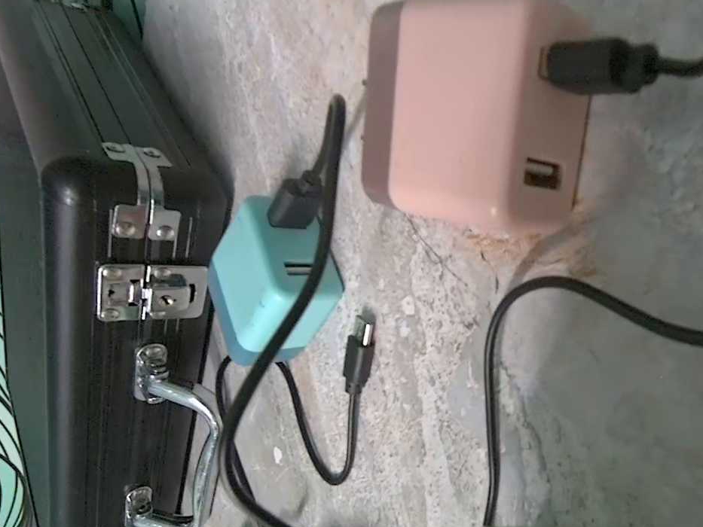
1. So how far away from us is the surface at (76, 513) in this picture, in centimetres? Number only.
33.3
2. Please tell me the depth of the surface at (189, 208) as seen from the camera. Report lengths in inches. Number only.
10.2
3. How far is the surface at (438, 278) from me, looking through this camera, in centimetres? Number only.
14.9
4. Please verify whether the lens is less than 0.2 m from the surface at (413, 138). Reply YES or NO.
YES
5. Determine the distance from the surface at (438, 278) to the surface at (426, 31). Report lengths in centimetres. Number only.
6.3
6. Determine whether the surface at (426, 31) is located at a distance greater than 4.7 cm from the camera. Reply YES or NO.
YES
